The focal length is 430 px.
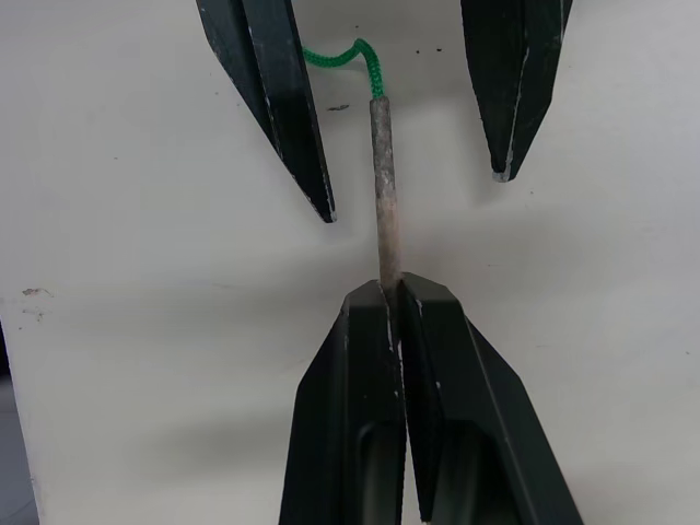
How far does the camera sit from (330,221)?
3.99 inches

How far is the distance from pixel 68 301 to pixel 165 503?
0.06 metres

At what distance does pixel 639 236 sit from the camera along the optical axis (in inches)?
4.61

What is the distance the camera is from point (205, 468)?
10.9 cm

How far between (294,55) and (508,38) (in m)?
0.04

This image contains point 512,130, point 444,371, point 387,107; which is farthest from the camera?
point 387,107

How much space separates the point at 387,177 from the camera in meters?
0.11

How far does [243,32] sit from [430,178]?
0.06 metres

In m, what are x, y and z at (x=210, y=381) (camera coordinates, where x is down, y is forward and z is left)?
(0.032, 0.111, 0.036)

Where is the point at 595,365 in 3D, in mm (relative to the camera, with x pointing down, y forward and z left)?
(28, 113, -65)

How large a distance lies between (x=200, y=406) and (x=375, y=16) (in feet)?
0.37

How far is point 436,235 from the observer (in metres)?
0.11

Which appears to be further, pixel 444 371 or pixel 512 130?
pixel 512 130

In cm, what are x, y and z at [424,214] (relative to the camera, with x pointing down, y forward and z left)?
(-1.2, 11.3, -2.0)

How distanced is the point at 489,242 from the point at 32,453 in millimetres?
130

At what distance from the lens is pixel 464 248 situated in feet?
0.37

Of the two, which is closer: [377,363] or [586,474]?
[377,363]

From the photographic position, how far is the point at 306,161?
8.8cm

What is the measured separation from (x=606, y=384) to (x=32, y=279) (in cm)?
15.5

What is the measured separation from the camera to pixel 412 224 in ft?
0.37

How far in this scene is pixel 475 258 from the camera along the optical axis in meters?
0.11

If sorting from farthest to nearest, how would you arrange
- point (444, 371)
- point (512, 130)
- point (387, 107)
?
point (387, 107) → point (512, 130) → point (444, 371)
